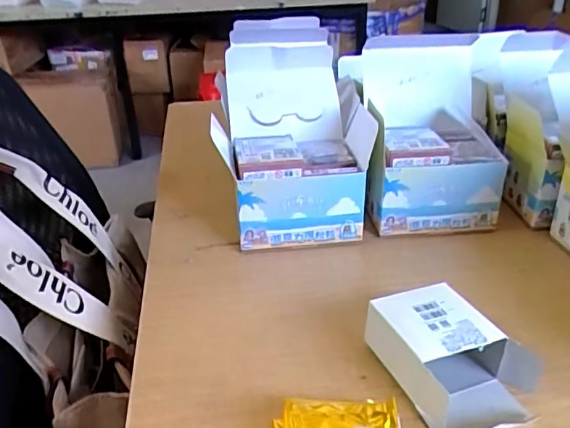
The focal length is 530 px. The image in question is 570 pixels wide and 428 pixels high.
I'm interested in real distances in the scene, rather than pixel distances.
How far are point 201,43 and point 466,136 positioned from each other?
1755mm

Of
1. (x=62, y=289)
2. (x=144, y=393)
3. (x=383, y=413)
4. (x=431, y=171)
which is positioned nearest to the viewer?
(x=383, y=413)

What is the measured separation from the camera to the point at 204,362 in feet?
1.433

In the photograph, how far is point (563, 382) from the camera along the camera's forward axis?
1.332 feet

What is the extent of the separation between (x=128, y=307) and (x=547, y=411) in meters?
0.442

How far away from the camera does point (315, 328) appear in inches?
18.61

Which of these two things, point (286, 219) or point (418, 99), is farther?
point (418, 99)

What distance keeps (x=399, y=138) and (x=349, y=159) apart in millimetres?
68

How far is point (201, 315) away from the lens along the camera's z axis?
495 millimetres

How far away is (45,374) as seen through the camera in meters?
0.534

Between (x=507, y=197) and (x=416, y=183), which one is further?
(x=507, y=197)

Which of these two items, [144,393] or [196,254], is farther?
[196,254]

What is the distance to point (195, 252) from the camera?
588mm

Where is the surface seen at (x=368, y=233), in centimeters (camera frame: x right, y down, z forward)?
(9.5, 2.3, 60.8)

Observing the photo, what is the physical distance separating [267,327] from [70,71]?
8.258 feet

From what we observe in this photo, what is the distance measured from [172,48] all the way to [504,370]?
2.204 metres

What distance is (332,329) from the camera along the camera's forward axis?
469mm

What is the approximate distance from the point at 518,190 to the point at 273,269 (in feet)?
1.063

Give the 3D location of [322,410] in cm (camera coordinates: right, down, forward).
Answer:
(2.6, 13.6, 36.6)

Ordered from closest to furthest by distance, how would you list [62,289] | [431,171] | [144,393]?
[144,393]
[62,289]
[431,171]

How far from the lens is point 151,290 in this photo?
1.741 ft

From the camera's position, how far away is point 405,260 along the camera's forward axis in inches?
23.08

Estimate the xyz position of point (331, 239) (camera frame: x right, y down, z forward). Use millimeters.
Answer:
(52, 29, 591)
